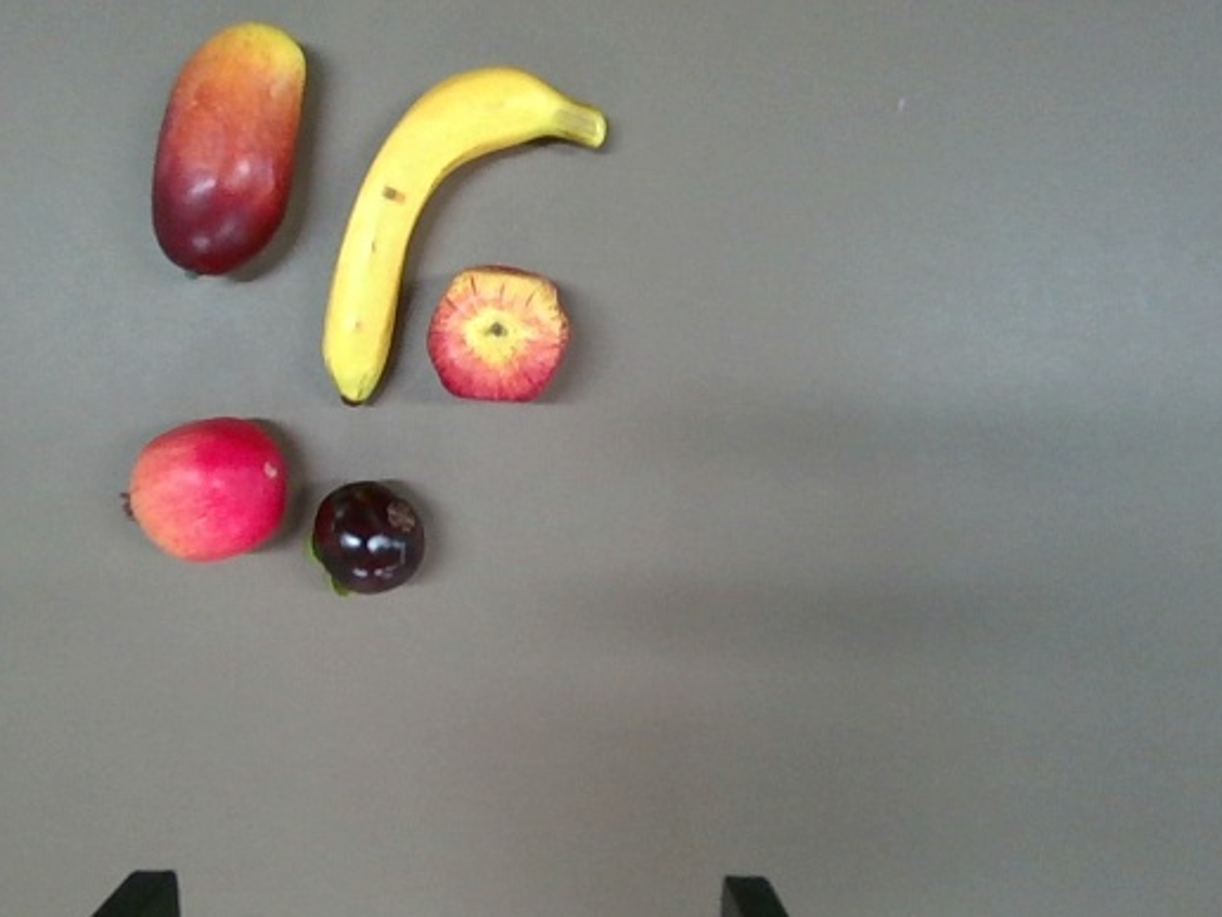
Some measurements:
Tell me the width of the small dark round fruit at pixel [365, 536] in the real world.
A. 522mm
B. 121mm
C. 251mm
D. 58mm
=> D. 58mm
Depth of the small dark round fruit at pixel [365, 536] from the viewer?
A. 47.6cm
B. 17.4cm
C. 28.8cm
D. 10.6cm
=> A. 47.6cm
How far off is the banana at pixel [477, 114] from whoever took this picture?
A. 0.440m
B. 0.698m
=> A. 0.440m
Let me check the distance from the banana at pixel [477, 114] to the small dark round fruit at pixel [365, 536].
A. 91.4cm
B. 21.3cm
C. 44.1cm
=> B. 21.3cm
